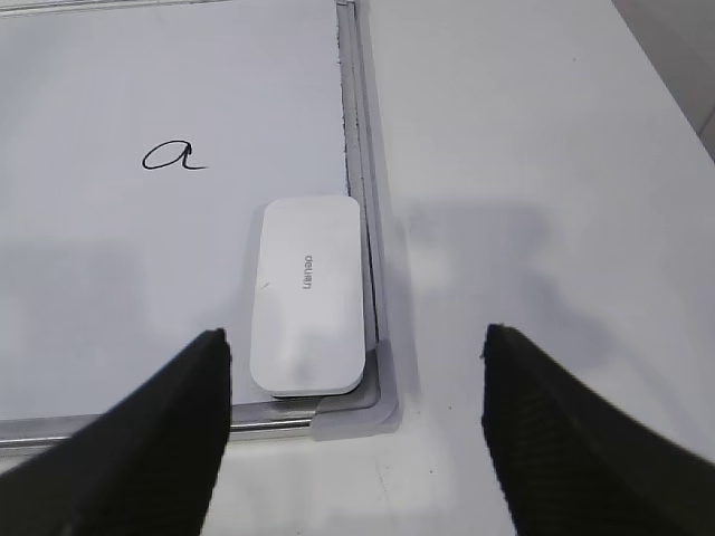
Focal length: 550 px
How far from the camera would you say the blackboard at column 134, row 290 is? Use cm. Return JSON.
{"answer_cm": 35}
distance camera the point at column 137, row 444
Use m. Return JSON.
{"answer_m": 0.08}
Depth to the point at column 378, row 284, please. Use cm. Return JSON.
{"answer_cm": 35}
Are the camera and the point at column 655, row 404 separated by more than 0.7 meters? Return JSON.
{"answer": false}
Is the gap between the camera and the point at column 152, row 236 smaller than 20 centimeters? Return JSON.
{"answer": false}
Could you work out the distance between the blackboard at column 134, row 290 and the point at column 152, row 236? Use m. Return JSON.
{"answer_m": 0.04}
